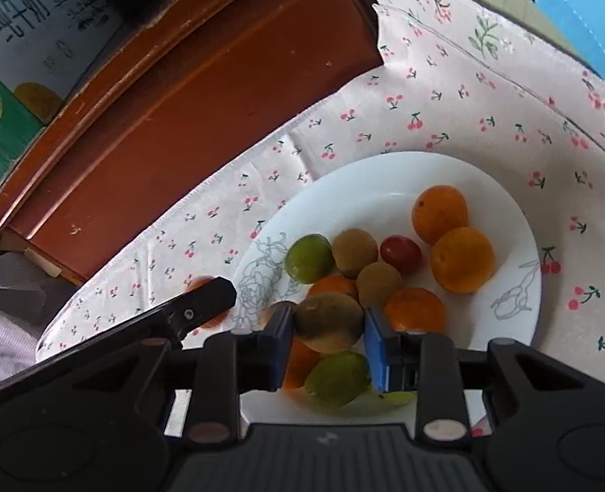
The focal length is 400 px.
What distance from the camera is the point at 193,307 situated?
17.3 cm

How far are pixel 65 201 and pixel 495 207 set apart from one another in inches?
15.23

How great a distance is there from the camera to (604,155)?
14.6 cm

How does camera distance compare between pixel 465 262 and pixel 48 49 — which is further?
pixel 48 49

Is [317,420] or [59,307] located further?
[59,307]

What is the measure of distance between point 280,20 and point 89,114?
18.1 cm

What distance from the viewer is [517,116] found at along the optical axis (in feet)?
0.694

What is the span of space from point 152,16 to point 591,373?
0.388 metres

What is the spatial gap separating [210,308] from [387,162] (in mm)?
159

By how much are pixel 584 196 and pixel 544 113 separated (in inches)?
2.05

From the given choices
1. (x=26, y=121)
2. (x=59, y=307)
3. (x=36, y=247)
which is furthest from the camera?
(x=59, y=307)

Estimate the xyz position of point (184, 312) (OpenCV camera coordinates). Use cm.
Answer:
(-5.1, 2.9, 16.8)

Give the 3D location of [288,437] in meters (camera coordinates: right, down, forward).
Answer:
(-0.003, 0.030, 0.058)

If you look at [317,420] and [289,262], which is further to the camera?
[289,262]

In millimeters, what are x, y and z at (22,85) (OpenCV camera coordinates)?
(-254, -137, 273)

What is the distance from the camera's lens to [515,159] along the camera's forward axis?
0.224 metres

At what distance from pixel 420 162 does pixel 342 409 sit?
0.161 metres

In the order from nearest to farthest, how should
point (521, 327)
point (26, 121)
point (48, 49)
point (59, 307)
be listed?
point (521, 327)
point (26, 121)
point (48, 49)
point (59, 307)

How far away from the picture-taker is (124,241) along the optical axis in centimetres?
42.0

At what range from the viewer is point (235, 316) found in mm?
274

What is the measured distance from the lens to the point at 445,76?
0.272 meters

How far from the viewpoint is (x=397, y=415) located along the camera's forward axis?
0.184 meters

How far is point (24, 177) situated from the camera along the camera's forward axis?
31.2 centimetres
